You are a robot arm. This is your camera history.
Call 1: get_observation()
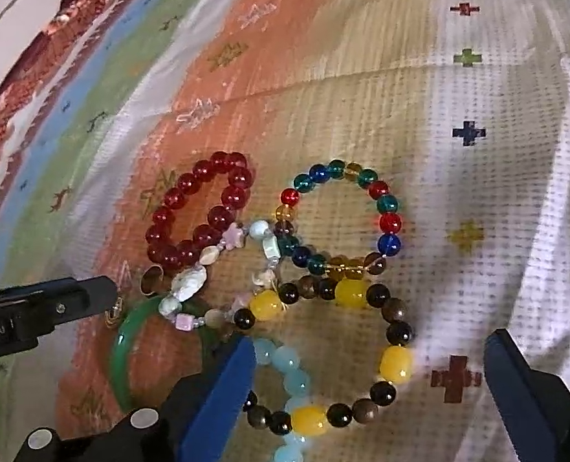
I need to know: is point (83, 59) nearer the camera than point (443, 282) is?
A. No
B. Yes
A. No
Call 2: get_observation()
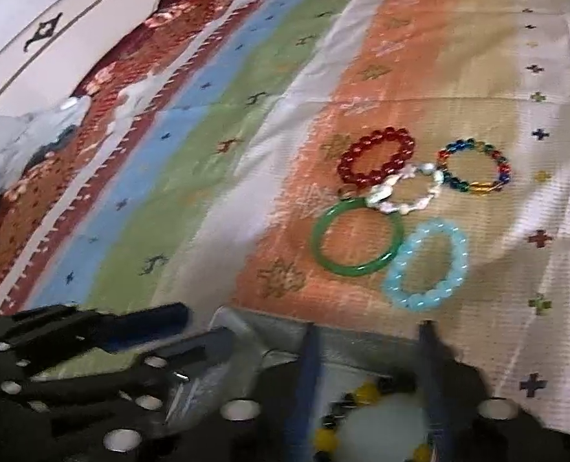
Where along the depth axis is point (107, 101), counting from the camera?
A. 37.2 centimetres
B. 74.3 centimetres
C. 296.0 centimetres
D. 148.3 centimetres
B. 74.3 centimetres
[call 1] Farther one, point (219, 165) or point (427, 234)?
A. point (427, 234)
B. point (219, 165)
B. point (219, 165)
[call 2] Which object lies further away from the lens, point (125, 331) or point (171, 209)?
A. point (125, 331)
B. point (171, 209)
B. point (171, 209)
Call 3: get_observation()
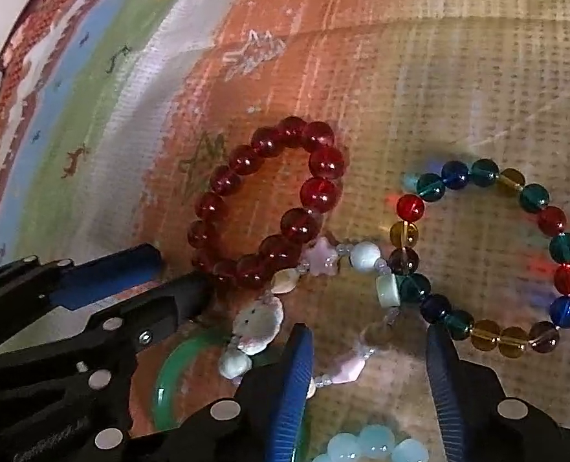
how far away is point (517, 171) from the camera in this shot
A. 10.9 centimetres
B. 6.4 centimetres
A. 10.9 centimetres
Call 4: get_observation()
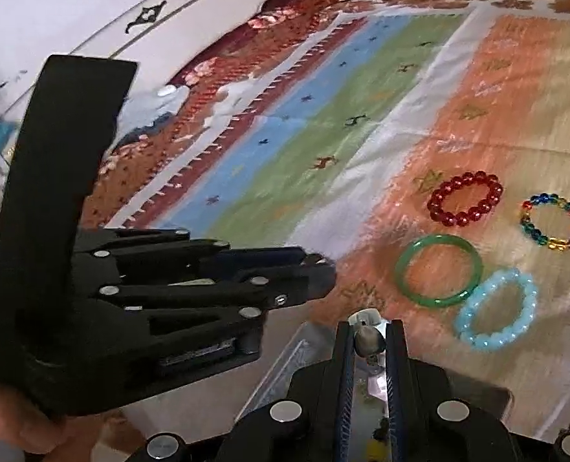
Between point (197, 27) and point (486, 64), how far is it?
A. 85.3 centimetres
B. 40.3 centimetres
A. 85.3 centimetres
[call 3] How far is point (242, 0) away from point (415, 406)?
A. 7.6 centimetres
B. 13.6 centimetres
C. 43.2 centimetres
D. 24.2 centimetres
D. 24.2 centimetres
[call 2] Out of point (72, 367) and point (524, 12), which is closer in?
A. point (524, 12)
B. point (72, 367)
B. point (72, 367)
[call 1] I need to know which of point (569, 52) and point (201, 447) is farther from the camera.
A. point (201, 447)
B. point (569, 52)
B. point (569, 52)
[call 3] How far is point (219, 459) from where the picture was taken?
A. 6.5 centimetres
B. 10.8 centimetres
A. 6.5 centimetres
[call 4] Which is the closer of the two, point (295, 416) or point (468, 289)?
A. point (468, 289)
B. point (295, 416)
B. point (295, 416)
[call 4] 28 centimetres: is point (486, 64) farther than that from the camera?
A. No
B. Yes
B. Yes
